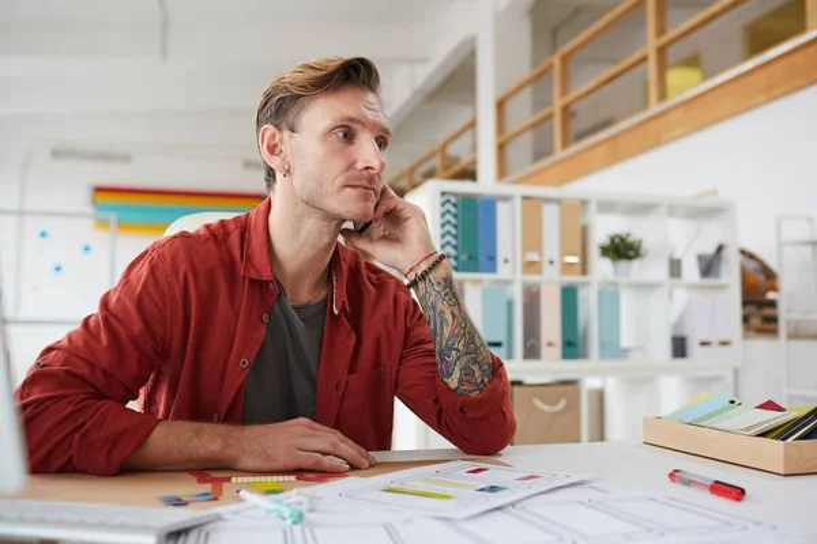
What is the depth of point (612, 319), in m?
3.30
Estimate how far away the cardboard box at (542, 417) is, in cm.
302.3
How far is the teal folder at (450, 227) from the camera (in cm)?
303.5
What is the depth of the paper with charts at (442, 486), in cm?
89.8
